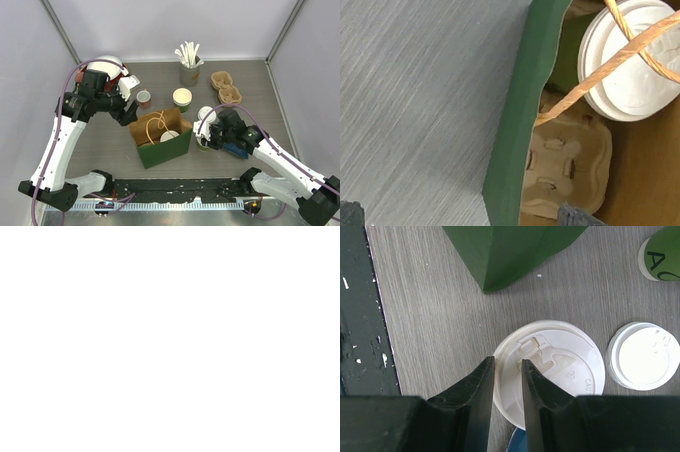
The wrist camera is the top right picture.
How much space is there between your fingertips and the lidded green takeout coffee located at (640, 89)?
(A) 436 mm (B) 296 mm (C) 202 mm (D) 137 mm
(C)
Could you tell me how far to the left or right the cardboard carrier located at (565, 163) is from the fingers?
(A) 104 mm to the left (B) 104 mm to the right
(B)
How far past the fingertips, in the pointing direction, is the cardboard carrier located at (565, 163)?
(A) 179 mm (B) 281 mm
(A)
